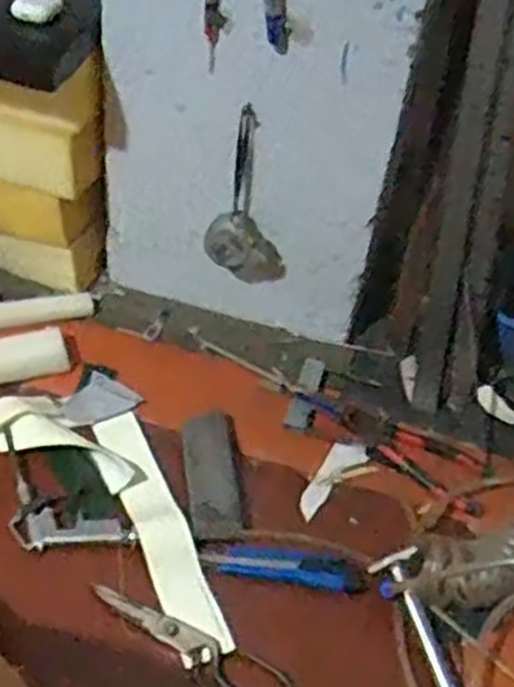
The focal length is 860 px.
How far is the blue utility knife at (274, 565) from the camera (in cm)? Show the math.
Opposite edges: (201, 551), (366, 580)
Physical size parallel to the image plane: about 15.8 cm
Size in the image = sqrt((366 - 201)^2 + (580 - 551)^2) = 168 px
Depth = focal length * physical size / size in the image = 860 * 15.8 / 168 = 80.9 cm
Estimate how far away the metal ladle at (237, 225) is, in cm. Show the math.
Opposite edges: (242, 108), (275, 282)
Physical size parallel to the image plane: about 19.4 cm
Size in the image = sqrt((275 - 242)^2 + (282 - 108)^2) = 177 px
Depth = focal length * physical size / size in the image = 860 * 19.4 / 177 = 94.3 cm
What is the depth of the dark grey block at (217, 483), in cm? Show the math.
Opposite edges: (204, 413), (221, 539)
Physical size parallel to the image plane: about 13.0 cm
Size in the image = sqrt((221 - 204)^2 + (539 - 413)^2) = 127 px
Depth = focal length * physical size / size in the image = 860 * 13.0 / 127 = 88.0 cm
